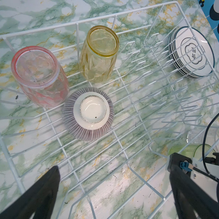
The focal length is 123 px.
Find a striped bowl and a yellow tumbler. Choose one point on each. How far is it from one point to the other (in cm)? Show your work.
Striped bowl: at (89, 114), depth ≈ 22.4 cm
Yellow tumbler: at (99, 55), depth ≈ 21.9 cm
Difference in the image plane ≈ 10.0 cm
Depth difference = 22.4 - 21.9 = 0.5 cm
Straight-line distance = sqrt(difference in the image plane^2 + depth difference^2) = sqrt(10.0^2 + 0.5^2) = 10.0 cm
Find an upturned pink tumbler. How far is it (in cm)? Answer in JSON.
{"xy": [37, 75], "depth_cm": 18.0}
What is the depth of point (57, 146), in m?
0.269
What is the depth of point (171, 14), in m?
0.485
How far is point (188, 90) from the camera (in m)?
0.431
